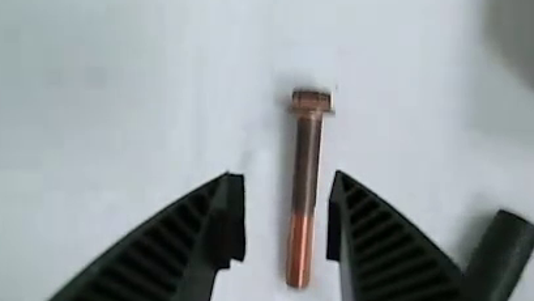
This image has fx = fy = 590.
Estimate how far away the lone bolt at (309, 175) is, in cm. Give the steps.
Actual size ≈ 7.5 cm
Opposite edges: (307, 286), (312, 90)
Apparent size = √((312 - 307)² + (286 - 90)²) = 196 px
Distance from the camera = focal length × actual size / apparent size = 590 × 7.5 / 196 = 22.6 cm
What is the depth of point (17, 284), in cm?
23.1
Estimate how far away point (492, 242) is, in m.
0.217
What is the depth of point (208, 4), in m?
0.248
